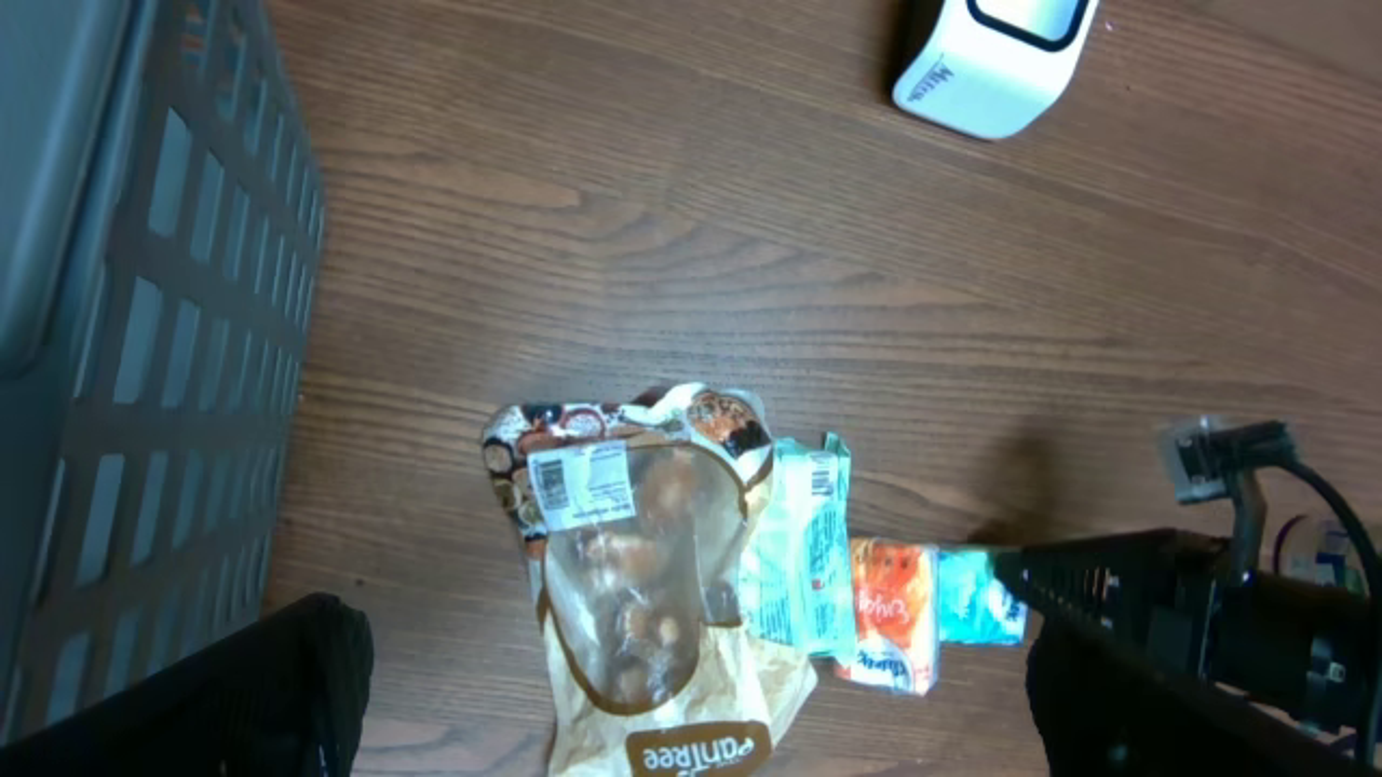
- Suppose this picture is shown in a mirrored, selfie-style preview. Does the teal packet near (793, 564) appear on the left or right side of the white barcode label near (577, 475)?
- Left.
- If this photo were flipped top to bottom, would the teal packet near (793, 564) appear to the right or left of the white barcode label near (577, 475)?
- Right.
